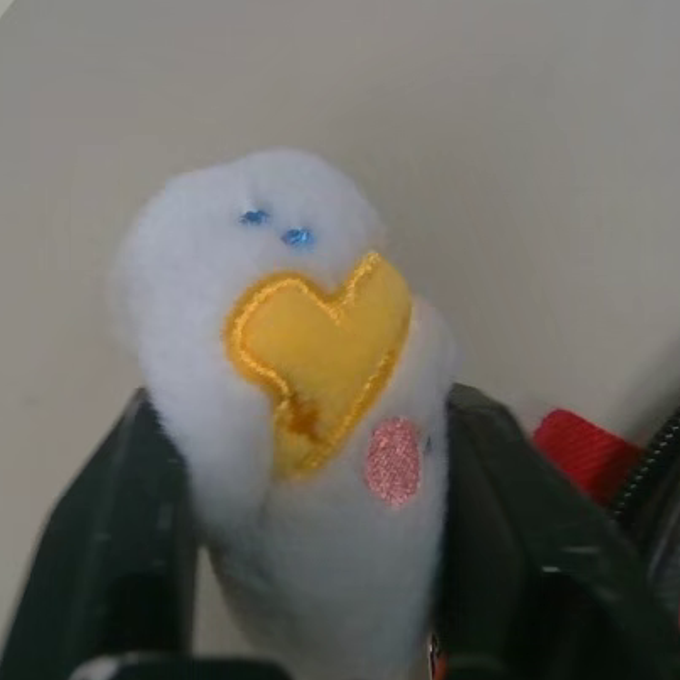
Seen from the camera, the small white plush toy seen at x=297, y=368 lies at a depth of 0.075 meters.
